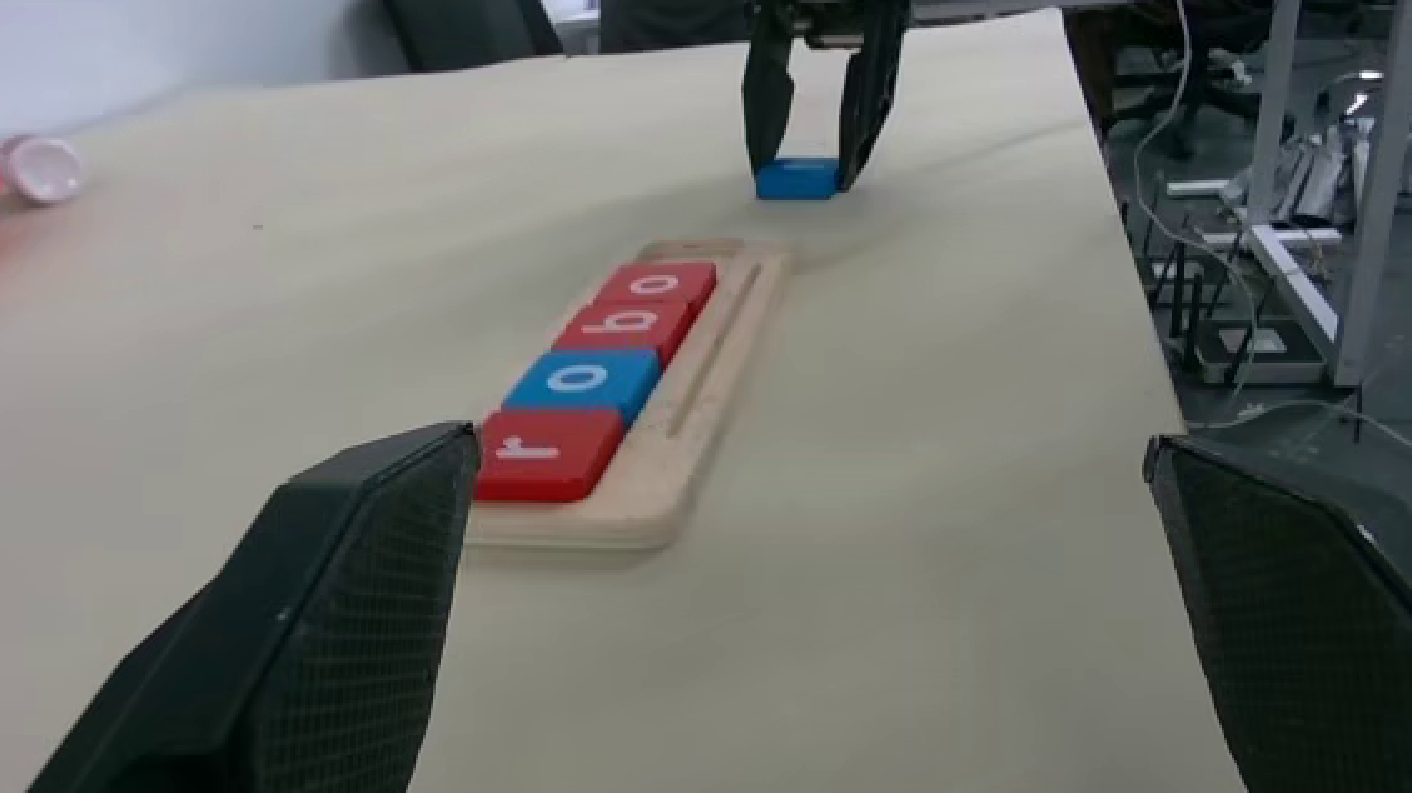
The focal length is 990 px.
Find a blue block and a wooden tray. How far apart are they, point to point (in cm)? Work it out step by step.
Blue block: pixel (789, 176), depth ≈ 36.5 cm
Wooden tray: pixel (639, 501), depth ≈ 18.7 cm
Difference across the image ≈ 10.9 cm
Depth difference = 36.5 - 18.7 = 17.8 cm
Straight-line distance = √(difference across the image² + depth difference²) = √(10.9² + 17.8²) = 20.9 cm
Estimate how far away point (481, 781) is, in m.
0.105
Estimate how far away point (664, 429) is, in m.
0.211
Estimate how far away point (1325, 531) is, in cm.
7.0
